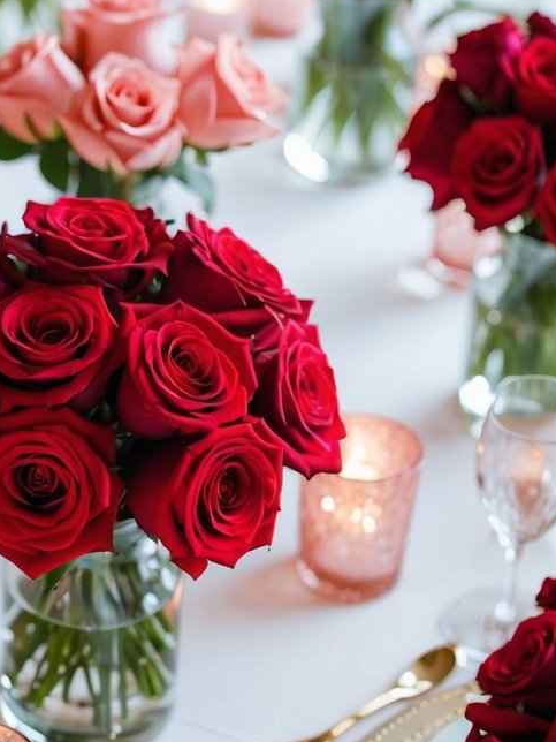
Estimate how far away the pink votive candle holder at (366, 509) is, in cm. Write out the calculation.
Endpoints: (372, 414), (337, 603)
True span ≈ 13.5 cm
Span in pixels = √((372 − 337)² + (603 − 414)²) = 192 px
Focal length ≈ 1590 px
Distance = focal length × true span / span in pixels = 1590 × 13.5 / 192 = 111.8 cm
